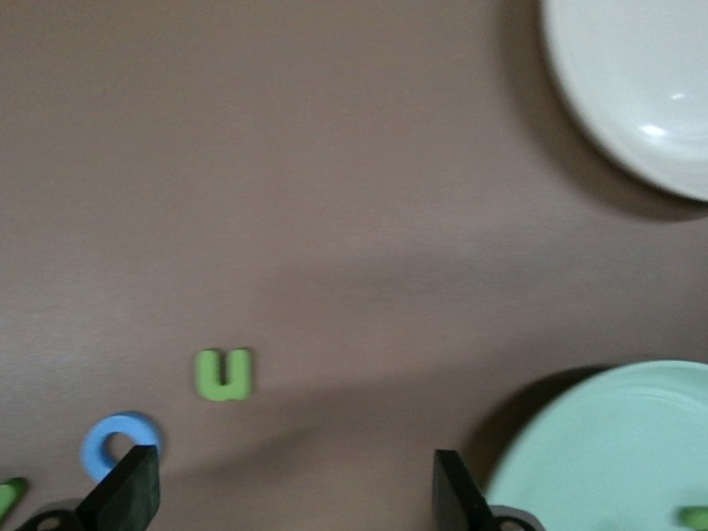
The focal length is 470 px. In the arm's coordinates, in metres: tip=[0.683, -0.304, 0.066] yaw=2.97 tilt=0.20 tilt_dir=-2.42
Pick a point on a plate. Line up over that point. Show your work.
Plate: at (626, 59)
Spot straight below the gripper: (288, 429)
Offset right in the image ~ 0.185 m
Offset up in the image ~ 0.191 m
Image right, in the arm's axes = (cos(yaw), sin(yaw)) = (cos(2.97), sin(2.97)) = (-0.985, 0.171)
Image up, in the arm's axes = (-sin(yaw), cos(yaw)) = (-0.171, -0.985)
Move = offset right * image right + offset up * image up = 0.185 * (-0.985, 0.171) + 0.191 * (-0.171, -0.985) = (-0.215, -0.157) m
Target = tip + move = (0.683, -0.304) + (-0.215, -0.157) = (0.468, -0.461) m
Length of the move = sqrt((-0.215)**2 + (-0.157)**2) = 0.266 m
Lined up before moving (within 0.02 m)? 0.266 >= 0.02, so no
